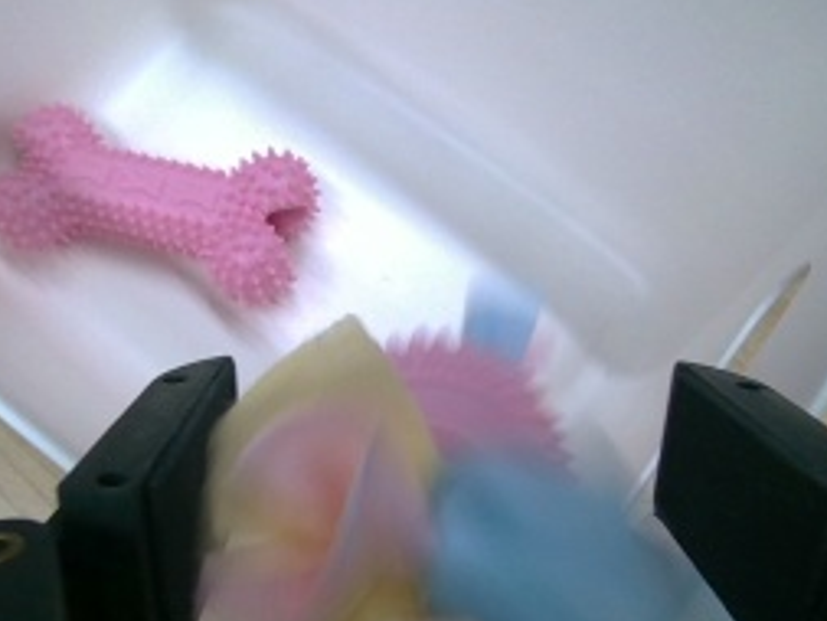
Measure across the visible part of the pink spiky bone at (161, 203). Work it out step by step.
True size ~ 10.7 cm
Endpoints: (14, 165), (296, 238)
Size in the image = sqrt((296 - 14)**2 + (238 - 165)**2) = 291 px
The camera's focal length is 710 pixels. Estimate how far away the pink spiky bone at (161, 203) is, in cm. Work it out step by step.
Depth = focal length * true size / size in the image = 710 * 10.7 / 291 = 26.1 cm
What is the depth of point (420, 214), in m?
0.278
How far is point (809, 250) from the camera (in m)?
0.168
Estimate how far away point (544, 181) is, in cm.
27.0
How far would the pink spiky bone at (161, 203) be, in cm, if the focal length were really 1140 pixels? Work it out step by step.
Depth = focal length * true size / size in the image = 1140 * 10.7 / 291 = 41.9 cm
